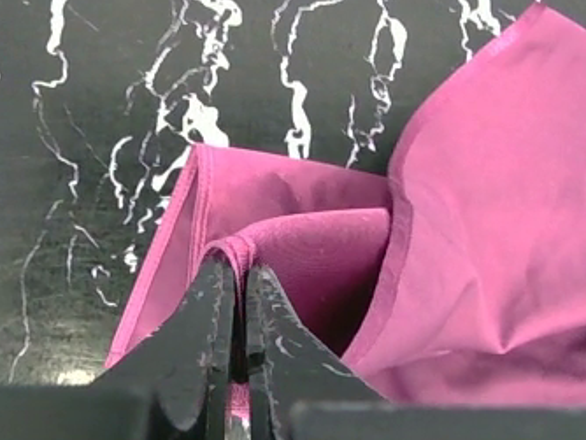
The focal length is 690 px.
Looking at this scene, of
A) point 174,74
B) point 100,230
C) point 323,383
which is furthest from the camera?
point 174,74

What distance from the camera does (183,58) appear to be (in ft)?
1.262

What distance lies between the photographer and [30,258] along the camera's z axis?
1.147 feet

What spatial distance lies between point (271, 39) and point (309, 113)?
0.050 meters

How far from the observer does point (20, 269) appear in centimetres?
34.8

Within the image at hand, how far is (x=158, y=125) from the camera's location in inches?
14.72

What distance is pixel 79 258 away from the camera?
35.3 centimetres

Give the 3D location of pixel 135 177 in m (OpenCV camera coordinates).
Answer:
(-0.085, -0.023, 0.366)

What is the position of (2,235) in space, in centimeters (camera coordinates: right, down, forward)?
(-15.2, 0.8, 35.0)

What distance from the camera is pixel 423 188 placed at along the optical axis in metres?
0.389

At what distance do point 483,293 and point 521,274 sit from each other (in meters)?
0.025

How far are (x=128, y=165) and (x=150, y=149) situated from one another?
1.4cm

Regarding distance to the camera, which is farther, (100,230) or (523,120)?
(523,120)

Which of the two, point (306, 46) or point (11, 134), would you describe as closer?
point (11, 134)

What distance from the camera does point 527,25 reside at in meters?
0.408

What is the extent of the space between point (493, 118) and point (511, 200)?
0.049 m

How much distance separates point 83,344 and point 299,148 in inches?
6.11

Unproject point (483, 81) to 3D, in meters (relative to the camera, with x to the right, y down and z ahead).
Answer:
(0.110, -0.081, 0.401)

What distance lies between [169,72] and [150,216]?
84 millimetres

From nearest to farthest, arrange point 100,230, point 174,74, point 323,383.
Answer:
point 323,383
point 100,230
point 174,74

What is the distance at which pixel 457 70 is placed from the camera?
40.5 centimetres

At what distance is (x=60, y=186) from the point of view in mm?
359

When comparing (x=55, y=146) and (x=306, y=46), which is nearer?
(x=55, y=146)
